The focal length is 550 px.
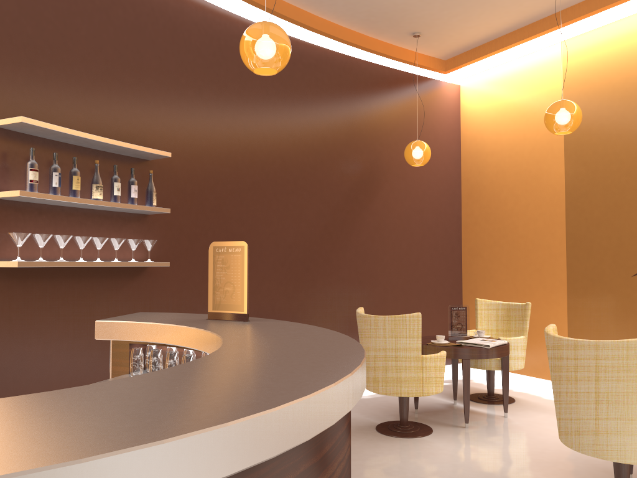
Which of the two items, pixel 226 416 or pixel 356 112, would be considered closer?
pixel 226 416

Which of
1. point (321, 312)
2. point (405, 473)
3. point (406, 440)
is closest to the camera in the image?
point (405, 473)

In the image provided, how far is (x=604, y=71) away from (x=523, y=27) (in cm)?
99

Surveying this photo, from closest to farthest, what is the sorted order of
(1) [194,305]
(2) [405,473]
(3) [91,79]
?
(2) [405,473], (3) [91,79], (1) [194,305]

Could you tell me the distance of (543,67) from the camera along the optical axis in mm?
6337

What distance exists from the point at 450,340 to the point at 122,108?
351cm

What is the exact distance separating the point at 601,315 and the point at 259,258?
3.56m

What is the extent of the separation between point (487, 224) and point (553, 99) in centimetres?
167

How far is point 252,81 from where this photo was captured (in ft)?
17.9

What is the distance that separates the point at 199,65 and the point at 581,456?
4440 mm

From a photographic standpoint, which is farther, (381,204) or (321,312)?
(381,204)

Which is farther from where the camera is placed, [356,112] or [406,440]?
[356,112]

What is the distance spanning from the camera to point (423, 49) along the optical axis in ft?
22.0

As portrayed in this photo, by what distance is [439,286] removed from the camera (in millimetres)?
7076

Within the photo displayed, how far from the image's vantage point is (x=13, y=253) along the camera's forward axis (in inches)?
138

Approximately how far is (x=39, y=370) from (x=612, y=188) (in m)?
5.40

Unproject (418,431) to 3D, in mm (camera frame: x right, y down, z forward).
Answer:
(836, 1596, 4589)

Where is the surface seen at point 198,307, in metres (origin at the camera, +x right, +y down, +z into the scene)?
(-1.06, 0.60, 4.88)

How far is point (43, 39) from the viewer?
3725mm

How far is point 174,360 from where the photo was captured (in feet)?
8.68

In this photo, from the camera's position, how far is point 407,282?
6775mm

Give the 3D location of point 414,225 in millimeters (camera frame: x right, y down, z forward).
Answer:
(1199, -167, 6882)

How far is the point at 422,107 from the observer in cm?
703
